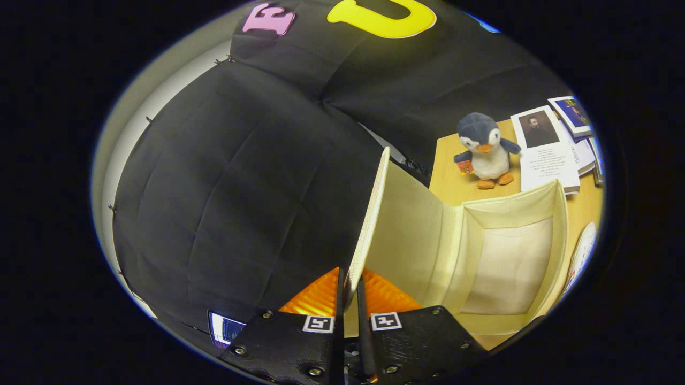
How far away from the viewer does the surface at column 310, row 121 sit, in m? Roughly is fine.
approx. 0.75 meters
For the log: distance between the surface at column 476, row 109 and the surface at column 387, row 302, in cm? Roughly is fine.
approx. 74 centimeters
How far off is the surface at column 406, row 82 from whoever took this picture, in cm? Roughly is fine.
approx. 50 centimeters
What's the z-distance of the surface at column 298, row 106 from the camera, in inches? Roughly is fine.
approx. 28 inches
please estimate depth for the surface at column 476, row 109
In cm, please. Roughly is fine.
approx. 45 centimeters
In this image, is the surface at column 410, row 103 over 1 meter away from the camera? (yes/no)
no
